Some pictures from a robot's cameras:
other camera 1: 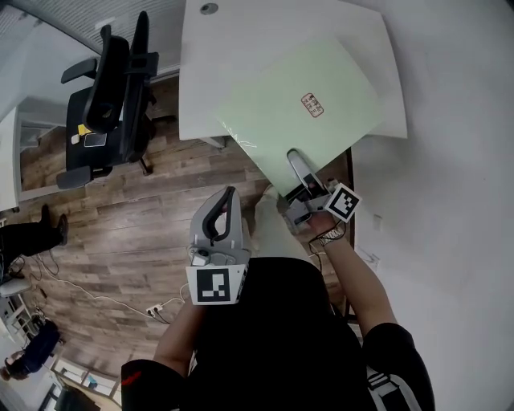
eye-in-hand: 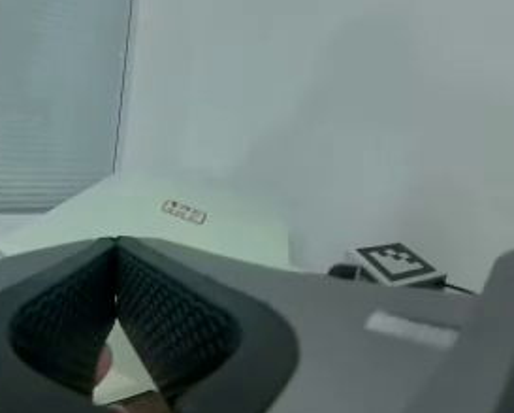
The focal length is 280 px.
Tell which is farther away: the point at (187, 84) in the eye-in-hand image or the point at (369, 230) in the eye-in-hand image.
the point at (187, 84) in the eye-in-hand image
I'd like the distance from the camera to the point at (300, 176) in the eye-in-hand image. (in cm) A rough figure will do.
81 cm
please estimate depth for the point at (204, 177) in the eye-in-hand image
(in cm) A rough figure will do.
98 cm
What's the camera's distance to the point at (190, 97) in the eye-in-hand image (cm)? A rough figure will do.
95 cm
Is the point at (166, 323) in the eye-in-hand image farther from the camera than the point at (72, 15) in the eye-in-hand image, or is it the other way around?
the point at (72, 15) in the eye-in-hand image
